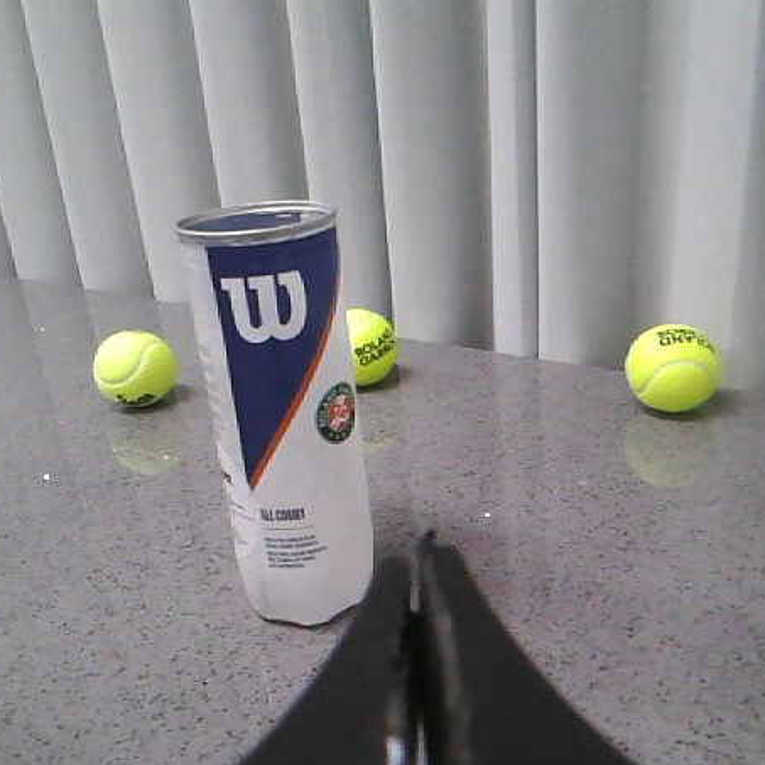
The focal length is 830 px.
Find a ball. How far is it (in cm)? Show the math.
Location: (134, 370)
Endpoints: (93, 368), (176, 368)
Apparent size = 176 - 93 = 83 px
Real size ≈ 6.6 cm
Distance from the camera = focal length · real size / apparent size = 830 · 6.6 / 83 = 66.0 cm
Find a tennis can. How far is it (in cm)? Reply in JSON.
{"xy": [262, 260], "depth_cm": 34.3}
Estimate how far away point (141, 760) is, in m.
0.356
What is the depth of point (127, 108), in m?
0.920
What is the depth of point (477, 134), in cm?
72.1
